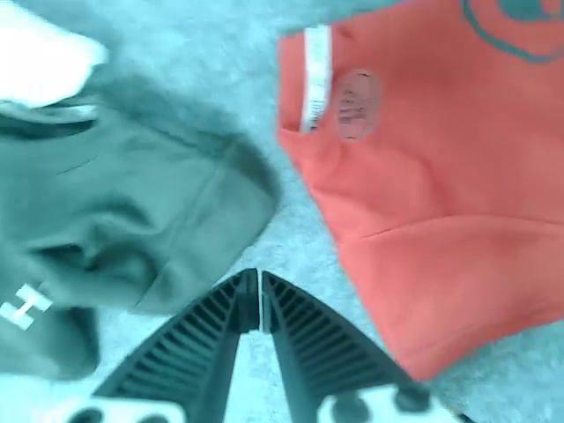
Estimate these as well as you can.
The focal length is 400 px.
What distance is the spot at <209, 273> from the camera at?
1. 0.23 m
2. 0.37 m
1
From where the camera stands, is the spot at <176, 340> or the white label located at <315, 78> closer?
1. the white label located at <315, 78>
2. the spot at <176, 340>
2
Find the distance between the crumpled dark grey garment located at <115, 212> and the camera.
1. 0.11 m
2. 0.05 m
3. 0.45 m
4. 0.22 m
4
